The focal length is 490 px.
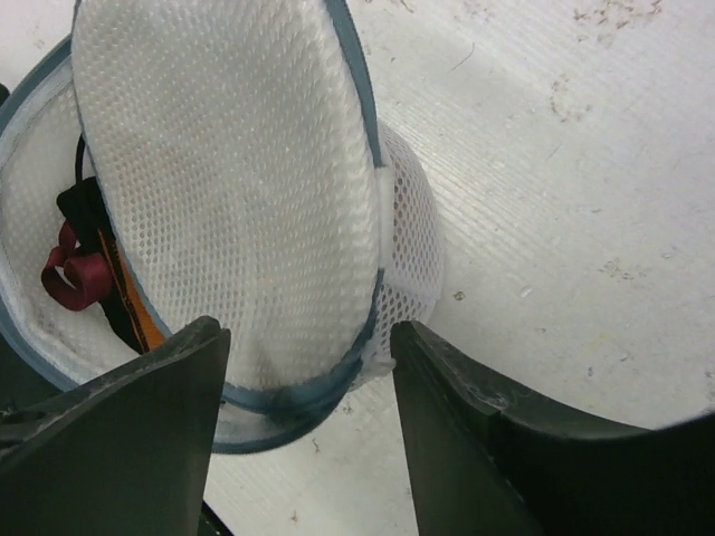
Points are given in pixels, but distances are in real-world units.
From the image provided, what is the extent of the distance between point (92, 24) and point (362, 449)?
9.29 inches

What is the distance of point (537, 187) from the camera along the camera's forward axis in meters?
0.253

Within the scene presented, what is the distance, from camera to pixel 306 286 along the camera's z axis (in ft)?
0.477

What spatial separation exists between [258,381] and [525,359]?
15.1 centimetres

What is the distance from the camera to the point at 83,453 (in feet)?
0.193

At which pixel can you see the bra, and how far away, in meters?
(76, 274), 0.190 meters

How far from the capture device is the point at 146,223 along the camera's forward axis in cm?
19.1

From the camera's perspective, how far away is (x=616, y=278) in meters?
0.244

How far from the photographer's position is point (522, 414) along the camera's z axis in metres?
0.076

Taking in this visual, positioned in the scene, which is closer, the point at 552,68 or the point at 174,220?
the point at 174,220

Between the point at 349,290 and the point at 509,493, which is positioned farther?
the point at 349,290

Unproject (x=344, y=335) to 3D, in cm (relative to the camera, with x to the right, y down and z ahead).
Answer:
(-0.4, 1.9, 13.7)

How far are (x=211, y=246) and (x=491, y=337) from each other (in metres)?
0.153

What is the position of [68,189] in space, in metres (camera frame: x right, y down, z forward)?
(-0.123, -0.034, 0.196)

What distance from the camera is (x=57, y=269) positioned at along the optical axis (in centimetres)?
19.0

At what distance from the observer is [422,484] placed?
11.1 cm

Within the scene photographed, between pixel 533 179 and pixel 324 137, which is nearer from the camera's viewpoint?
pixel 324 137

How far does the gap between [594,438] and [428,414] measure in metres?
0.063
